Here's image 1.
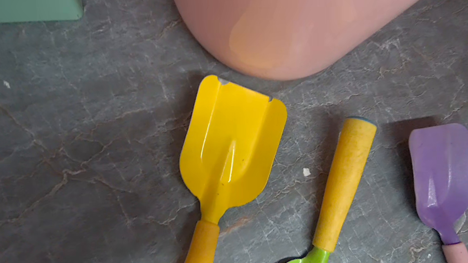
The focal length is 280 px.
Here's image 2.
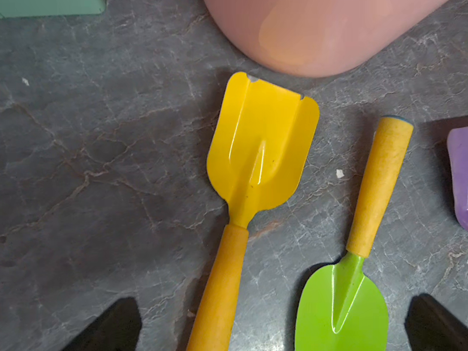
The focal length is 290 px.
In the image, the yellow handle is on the right.
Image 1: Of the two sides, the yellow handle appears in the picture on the right.
